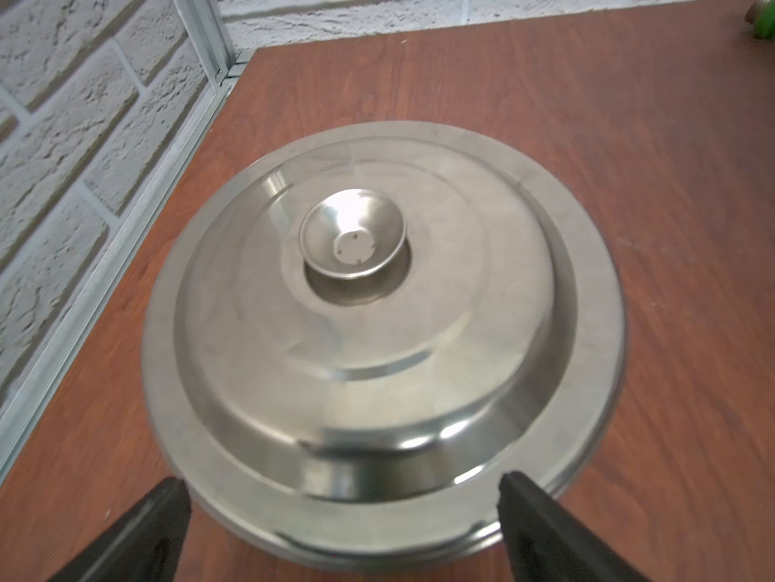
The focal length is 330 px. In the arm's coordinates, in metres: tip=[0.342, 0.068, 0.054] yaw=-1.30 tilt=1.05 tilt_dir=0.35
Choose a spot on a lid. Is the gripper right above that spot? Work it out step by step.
Lid: at (390, 323)
Where the gripper would land: (357, 492)
Offset right in the image ≈ 0.017 m
Offset up in the image ≈ 0.061 m
Image right, in the arm's axes = (cos(yaw), sin(yaw)) = (cos(-1.30), sin(-1.30)) = (0.267, -0.964)
Image up, in the arm's axes = (-sin(yaw), cos(yaw)) = (0.964, 0.267)
Move = offset right * image right + offset up * image up = 0.017 * (0.267, -0.964) + 0.061 * (0.964, 0.267) = (0.063, 0.000) m
Goal = tip + move = (0.342, 0.068) + (0.063, 0.000) = (0.405, 0.068) m
Length of the move = sqrt(0.063^2 + 0.000^2) = 0.063 m
Lined up (within 0.02 m)? 0.063 >= 0.02, so no
